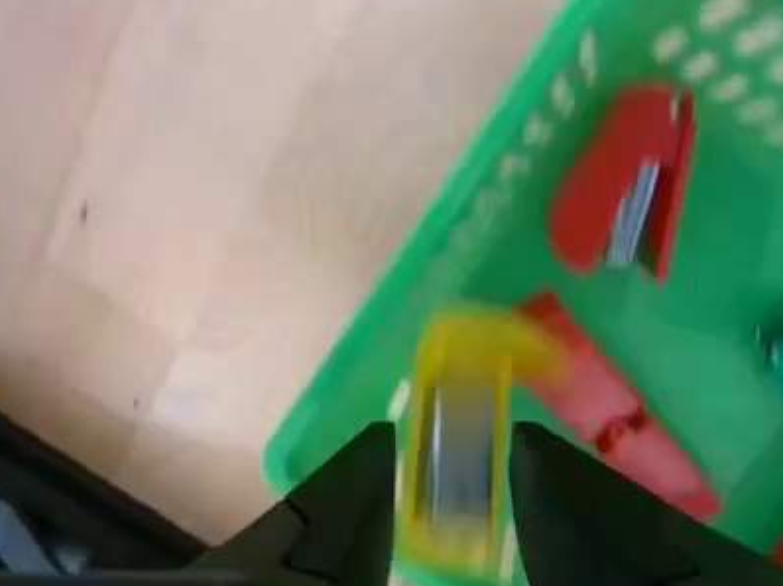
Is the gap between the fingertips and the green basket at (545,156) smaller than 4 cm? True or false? false
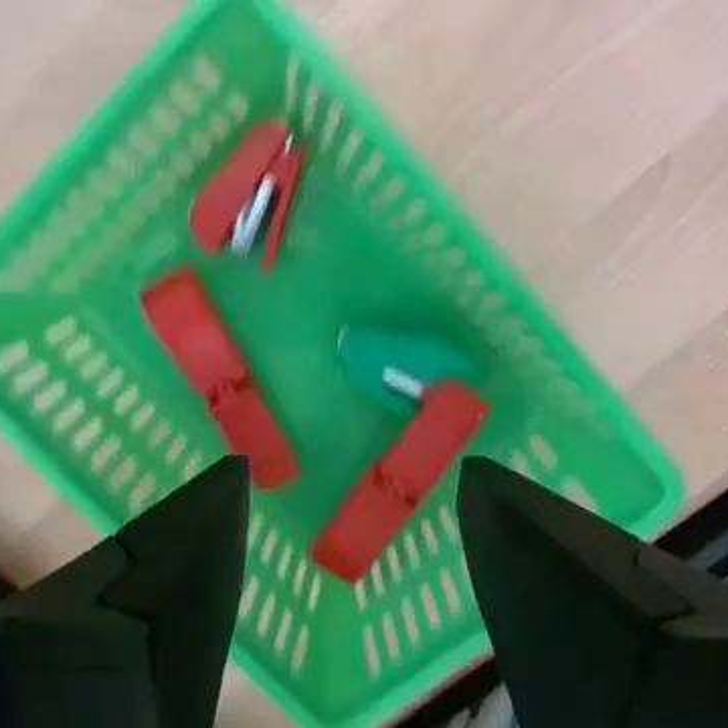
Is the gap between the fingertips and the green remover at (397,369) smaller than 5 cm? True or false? false
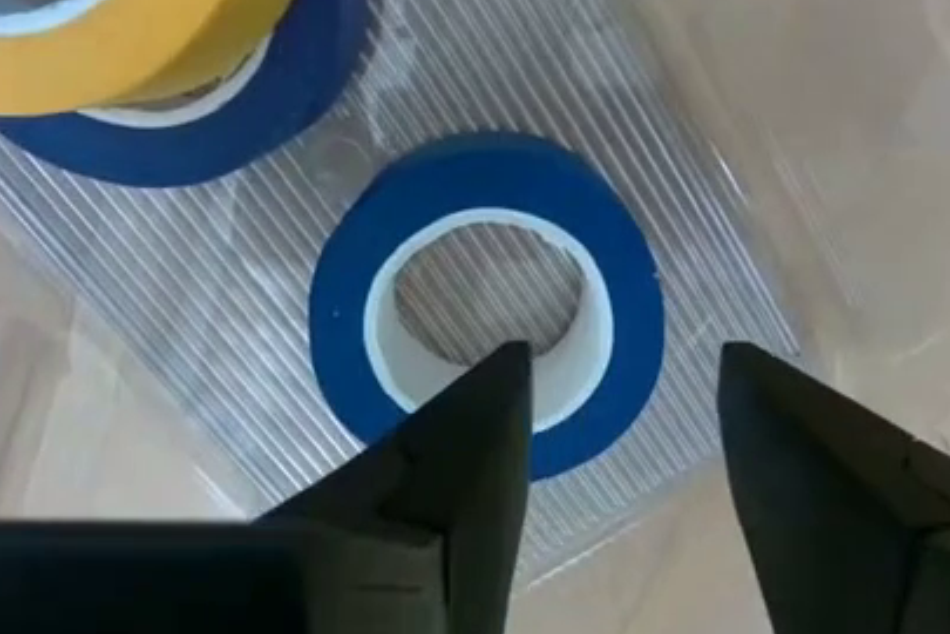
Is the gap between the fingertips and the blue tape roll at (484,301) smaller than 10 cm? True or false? true
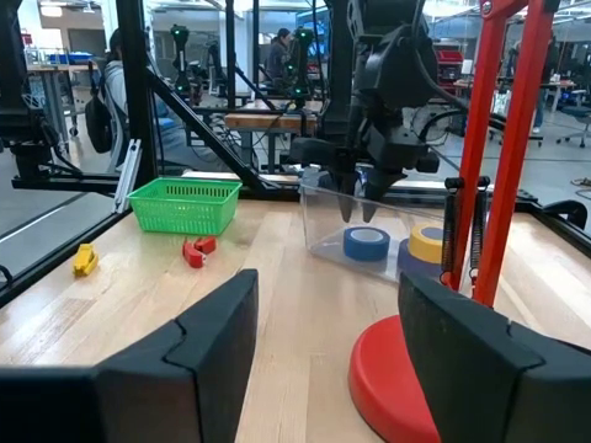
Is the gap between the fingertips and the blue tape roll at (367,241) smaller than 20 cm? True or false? false
